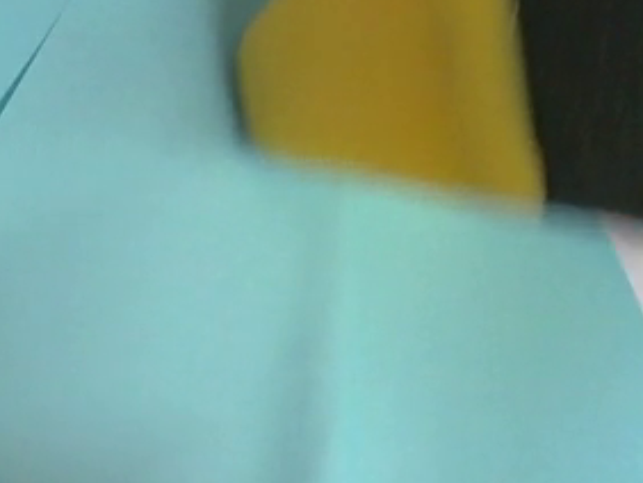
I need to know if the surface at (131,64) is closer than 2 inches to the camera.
Nope
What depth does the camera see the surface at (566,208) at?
3.3 inches
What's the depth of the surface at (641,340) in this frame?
6.0 inches
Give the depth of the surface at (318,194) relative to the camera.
4.6 inches
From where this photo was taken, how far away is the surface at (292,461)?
4.2 inches
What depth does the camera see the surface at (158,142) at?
4.1 inches
